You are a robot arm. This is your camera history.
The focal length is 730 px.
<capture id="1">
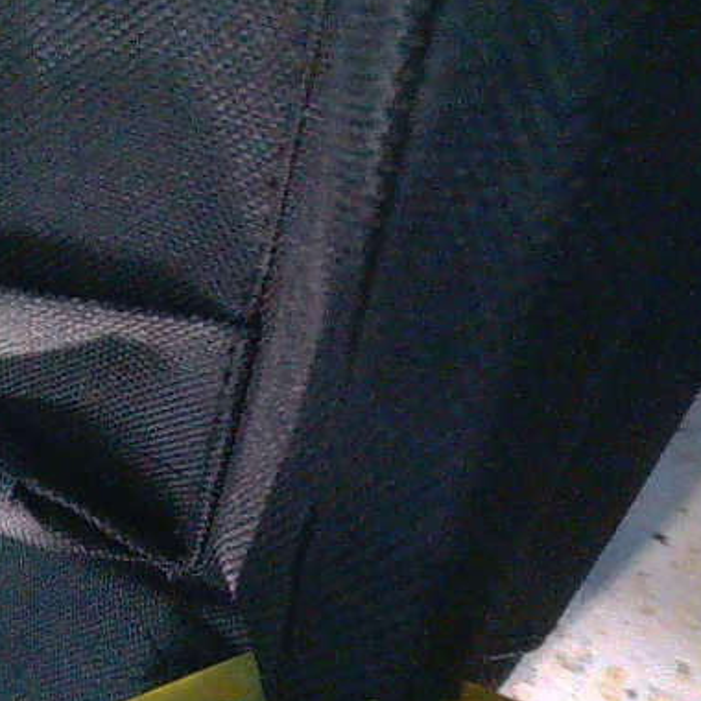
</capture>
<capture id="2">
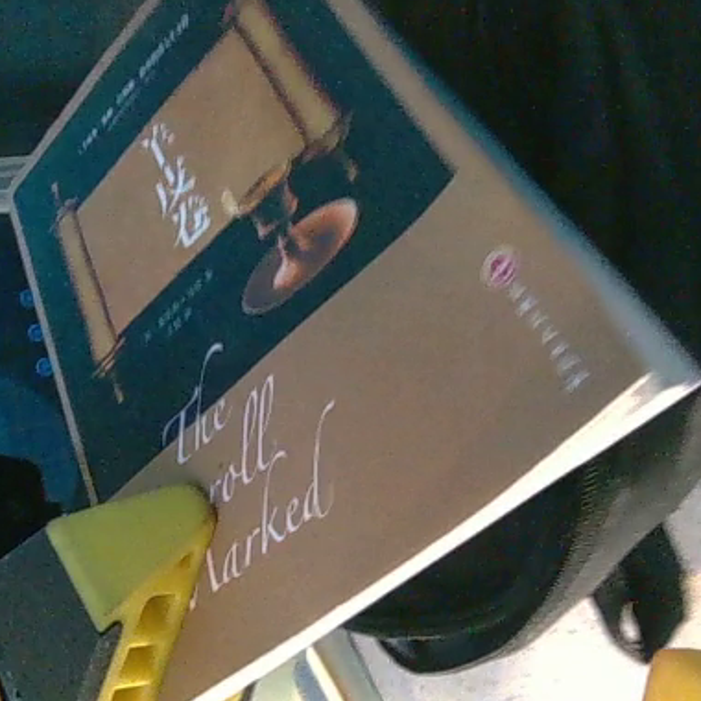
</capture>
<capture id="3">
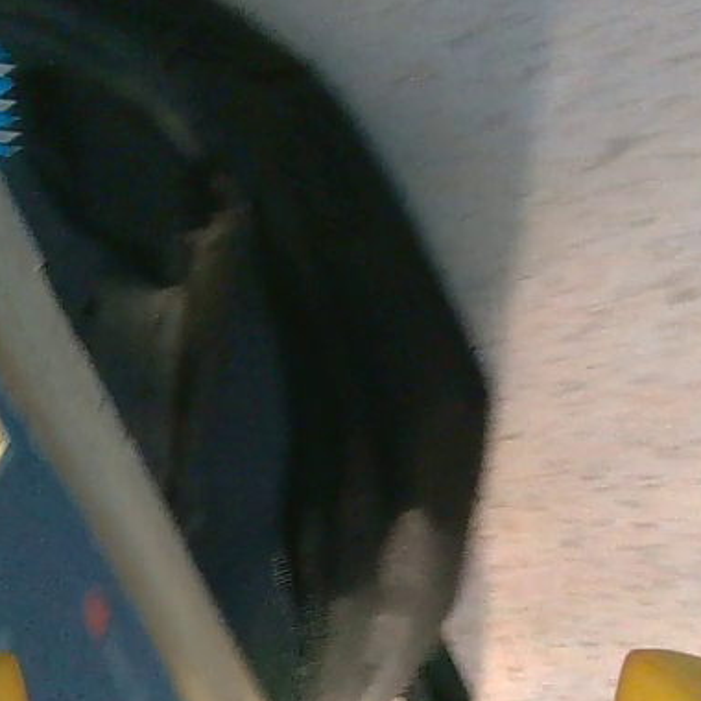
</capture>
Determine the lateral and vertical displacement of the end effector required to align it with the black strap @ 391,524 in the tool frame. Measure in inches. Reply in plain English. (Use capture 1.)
0.2 inches right and 1.6 inches up.

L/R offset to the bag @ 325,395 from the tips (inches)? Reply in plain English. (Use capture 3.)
Best guess: 0.1 inches right.

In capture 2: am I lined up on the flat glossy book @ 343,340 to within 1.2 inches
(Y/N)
Y

